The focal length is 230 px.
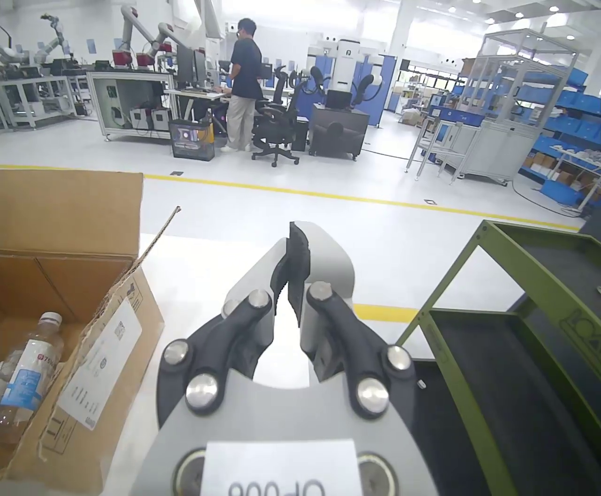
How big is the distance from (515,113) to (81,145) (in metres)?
6.893

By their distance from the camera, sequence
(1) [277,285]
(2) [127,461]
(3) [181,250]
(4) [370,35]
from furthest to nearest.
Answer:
(4) [370,35]
(3) [181,250]
(2) [127,461]
(1) [277,285]

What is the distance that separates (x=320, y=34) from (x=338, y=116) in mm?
3162

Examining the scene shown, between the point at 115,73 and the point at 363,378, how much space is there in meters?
4.024

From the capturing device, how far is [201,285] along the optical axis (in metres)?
0.490

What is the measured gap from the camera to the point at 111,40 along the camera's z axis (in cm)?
392.9

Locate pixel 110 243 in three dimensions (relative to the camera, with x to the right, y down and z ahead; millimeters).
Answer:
(-256, 2, 310)

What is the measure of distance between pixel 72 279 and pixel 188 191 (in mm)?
1995

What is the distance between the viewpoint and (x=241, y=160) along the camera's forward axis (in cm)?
296.8

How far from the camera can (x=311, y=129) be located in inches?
128.69

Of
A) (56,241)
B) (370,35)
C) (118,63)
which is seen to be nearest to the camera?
(56,241)

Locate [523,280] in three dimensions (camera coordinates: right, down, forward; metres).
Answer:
(0.461, 0.076, 0.410)

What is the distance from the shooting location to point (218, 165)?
8.996ft

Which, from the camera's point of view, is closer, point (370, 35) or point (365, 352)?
point (365, 352)

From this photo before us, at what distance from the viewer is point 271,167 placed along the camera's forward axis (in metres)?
2.860

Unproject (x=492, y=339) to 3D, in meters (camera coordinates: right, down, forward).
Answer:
(0.619, 0.302, 0.644)

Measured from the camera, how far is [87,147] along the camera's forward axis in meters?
2.772

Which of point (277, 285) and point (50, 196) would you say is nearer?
point (277, 285)

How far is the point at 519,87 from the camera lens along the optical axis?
3394mm

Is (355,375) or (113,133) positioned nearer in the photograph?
(355,375)

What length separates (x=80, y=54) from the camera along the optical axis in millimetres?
3891

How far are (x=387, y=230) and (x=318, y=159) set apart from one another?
71.33 inches

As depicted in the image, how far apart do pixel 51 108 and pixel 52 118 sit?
0.976 feet
